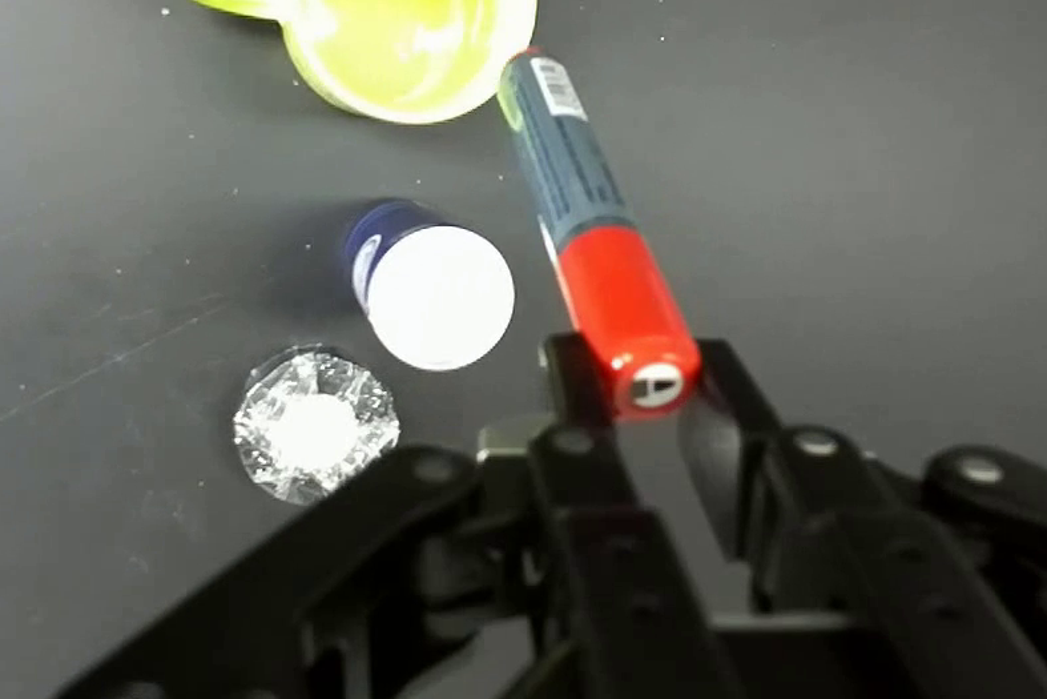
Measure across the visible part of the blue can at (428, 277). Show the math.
Actual size ~ 5.1 cm
Edges: (391, 353), (455, 225)
Size in the image = sqrt((455 - 391)**2 + (353 - 225)**2) = 143 px
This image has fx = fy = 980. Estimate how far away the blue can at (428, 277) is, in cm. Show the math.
Distance from the camera = focal length * actual size / size in the image = 980 * 5.1 / 143 = 35.0 cm
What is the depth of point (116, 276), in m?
0.425
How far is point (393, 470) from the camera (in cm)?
12.0
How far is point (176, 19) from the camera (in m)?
0.410
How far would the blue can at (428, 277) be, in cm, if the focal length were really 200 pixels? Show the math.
Distance from the camera = focal length * actual size / size in the image = 200 * 5.1 / 143 = 7.1 cm
